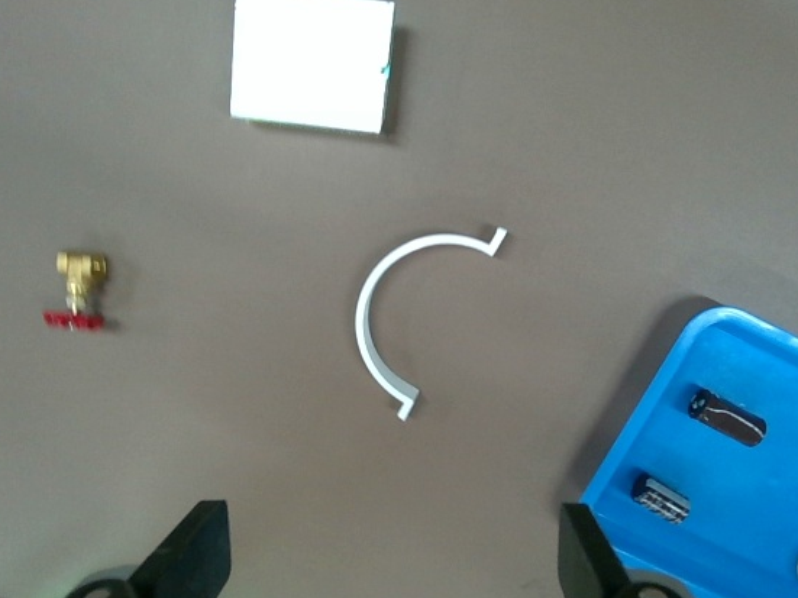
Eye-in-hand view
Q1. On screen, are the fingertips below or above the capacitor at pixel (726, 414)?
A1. below

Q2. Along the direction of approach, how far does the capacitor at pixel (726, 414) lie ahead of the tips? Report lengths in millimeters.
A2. ~334 mm

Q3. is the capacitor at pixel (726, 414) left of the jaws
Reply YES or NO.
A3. NO

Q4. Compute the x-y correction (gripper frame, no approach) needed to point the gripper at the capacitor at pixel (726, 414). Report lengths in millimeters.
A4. 277 mm right, 52 mm down

